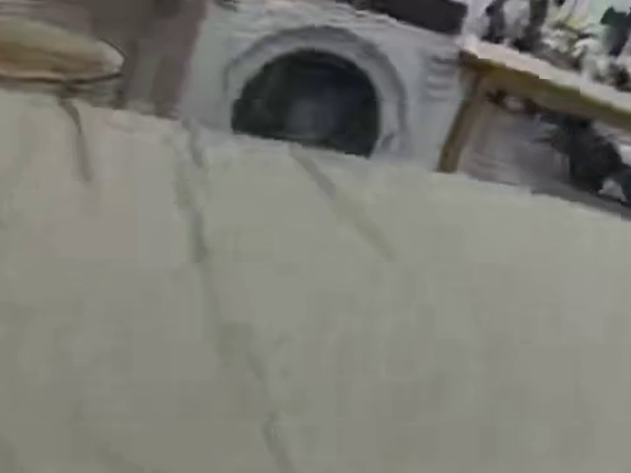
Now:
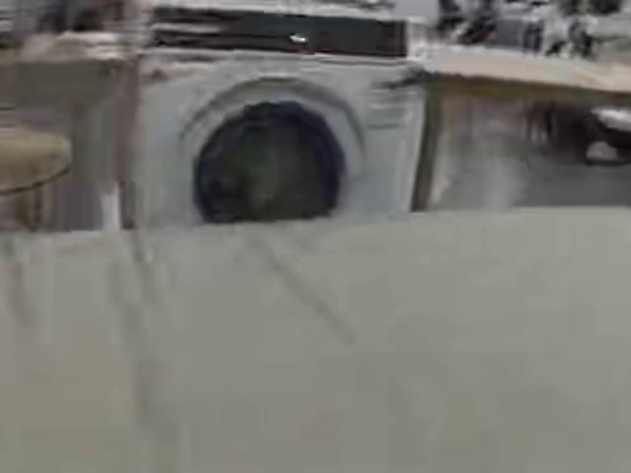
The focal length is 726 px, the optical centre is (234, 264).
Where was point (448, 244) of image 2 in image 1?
[487, 204]
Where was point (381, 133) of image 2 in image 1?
[423, 105]
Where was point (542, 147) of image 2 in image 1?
[560, 171]
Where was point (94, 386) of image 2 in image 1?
[153, 233]
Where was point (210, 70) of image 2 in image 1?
[275, 6]
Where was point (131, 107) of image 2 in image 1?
[192, 25]
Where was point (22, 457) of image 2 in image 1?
[85, 271]
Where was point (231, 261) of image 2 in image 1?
[281, 172]
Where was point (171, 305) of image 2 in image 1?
[225, 188]
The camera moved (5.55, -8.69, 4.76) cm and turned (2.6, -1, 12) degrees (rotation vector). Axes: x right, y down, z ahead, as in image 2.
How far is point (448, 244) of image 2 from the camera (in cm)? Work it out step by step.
Same point in image 1: (487, 204)
Lens distortion: too large to triangulate
Depth by eye ≈ 96.2 cm
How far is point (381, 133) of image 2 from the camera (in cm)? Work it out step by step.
Same point in image 1: (423, 105)
Lens distortion: too large to triangulate
Depth by eye ≈ 157.8 cm
